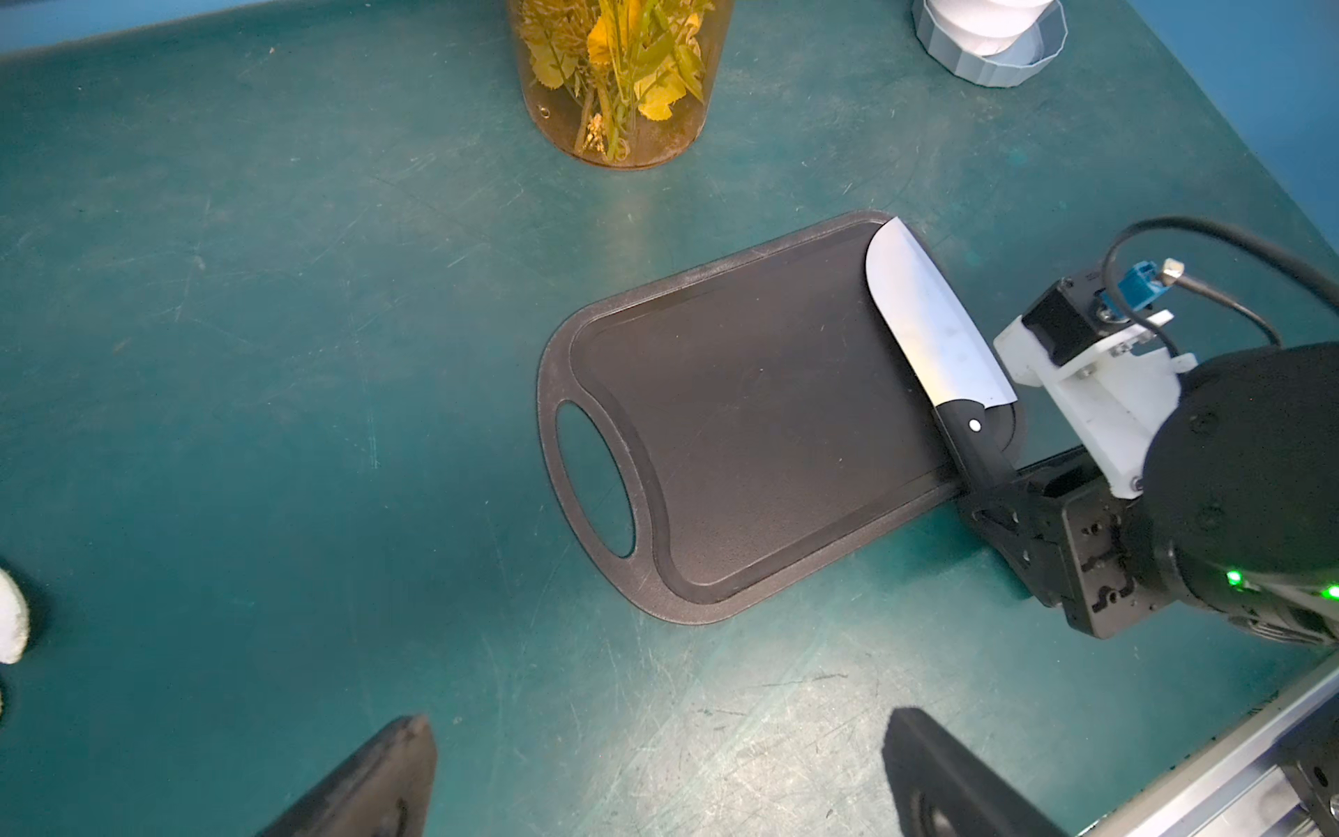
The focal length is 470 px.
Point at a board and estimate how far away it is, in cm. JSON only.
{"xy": [761, 406], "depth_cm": 30.2}
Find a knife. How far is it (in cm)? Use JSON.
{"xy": [936, 326], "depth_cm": 32.1}
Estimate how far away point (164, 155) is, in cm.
30.4
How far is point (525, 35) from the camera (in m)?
0.291
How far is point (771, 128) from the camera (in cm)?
36.3
